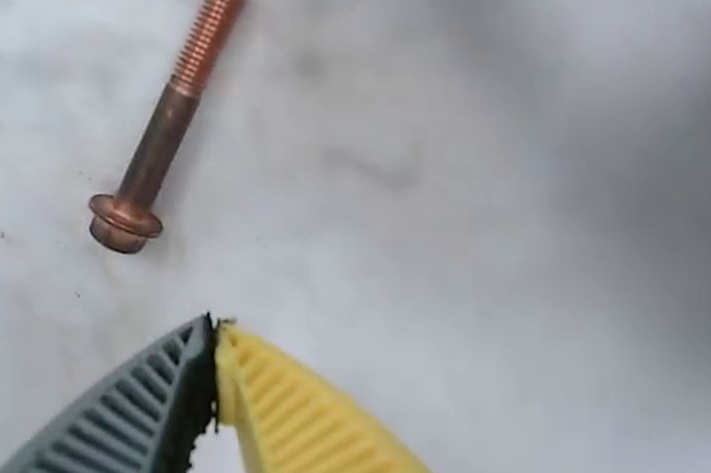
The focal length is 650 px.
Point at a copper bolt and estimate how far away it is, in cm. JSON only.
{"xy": [162, 124], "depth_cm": 17.1}
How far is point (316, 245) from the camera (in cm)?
18.7
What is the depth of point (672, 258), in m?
0.177
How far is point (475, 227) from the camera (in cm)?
18.0
